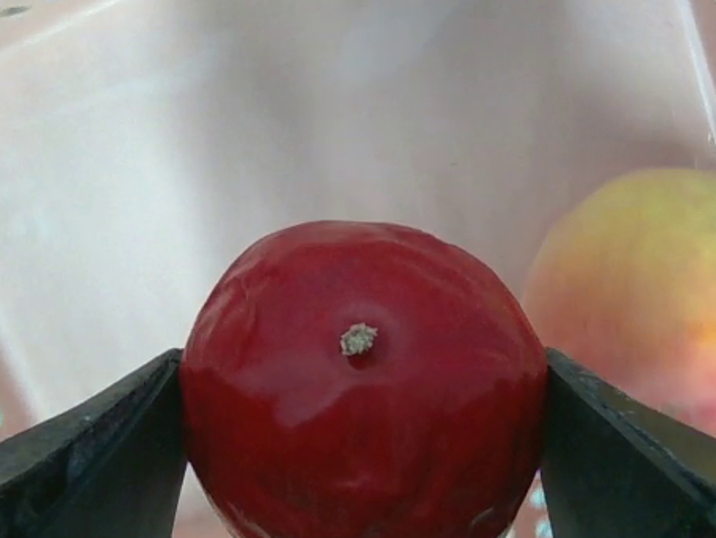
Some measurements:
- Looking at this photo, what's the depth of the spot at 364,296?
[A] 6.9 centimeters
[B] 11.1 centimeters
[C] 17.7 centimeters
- [B] 11.1 centimeters
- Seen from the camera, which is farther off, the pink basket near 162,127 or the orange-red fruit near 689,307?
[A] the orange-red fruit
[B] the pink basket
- [B] the pink basket
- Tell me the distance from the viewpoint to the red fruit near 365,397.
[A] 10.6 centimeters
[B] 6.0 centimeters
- [A] 10.6 centimeters
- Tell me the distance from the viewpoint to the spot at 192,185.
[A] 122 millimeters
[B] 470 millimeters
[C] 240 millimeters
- [C] 240 millimeters
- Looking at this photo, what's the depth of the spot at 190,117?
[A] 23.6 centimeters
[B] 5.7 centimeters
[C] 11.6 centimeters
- [A] 23.6 centimeters
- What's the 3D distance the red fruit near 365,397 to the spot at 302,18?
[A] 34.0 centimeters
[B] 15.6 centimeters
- [B] 15.6 centimeters
